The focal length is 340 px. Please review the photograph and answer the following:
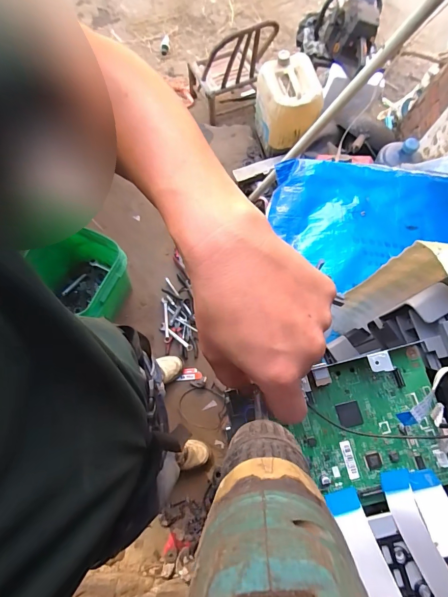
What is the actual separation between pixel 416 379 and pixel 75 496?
12.19 inches

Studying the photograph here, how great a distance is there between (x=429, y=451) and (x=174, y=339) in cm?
121.5

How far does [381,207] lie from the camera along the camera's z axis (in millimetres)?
694

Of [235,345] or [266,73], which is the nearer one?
[235,345]

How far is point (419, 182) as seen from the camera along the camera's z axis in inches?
27.87

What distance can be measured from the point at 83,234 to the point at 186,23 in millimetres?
1759

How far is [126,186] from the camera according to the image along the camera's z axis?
157.4 cm

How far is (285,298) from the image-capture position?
0.667 feet

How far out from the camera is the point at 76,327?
1.060 feet

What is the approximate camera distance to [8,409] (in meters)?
0.251

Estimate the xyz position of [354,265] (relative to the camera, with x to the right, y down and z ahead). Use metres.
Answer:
(0.245, -0.061, 0.646)

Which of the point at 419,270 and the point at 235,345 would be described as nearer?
the point at 235,345

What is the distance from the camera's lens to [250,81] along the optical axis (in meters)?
1.725

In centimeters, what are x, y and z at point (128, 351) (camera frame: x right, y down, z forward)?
(-13.6, 7.6, 48.9)

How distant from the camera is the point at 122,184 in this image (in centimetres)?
156.2

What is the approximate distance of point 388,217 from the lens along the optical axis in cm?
69.1

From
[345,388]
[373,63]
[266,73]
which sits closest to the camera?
[345,388]

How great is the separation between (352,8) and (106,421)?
177.1cm

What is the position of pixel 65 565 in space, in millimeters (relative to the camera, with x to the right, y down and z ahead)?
(-134, 225, 290)

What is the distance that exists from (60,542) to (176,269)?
1266 millimetres

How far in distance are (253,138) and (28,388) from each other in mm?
1665

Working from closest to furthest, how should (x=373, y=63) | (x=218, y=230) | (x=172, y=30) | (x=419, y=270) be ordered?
(x=218, y=230) → (x=419, y=270) → (x=373, y=63) → (x=172, y=30)

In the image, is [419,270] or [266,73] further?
[266,73]
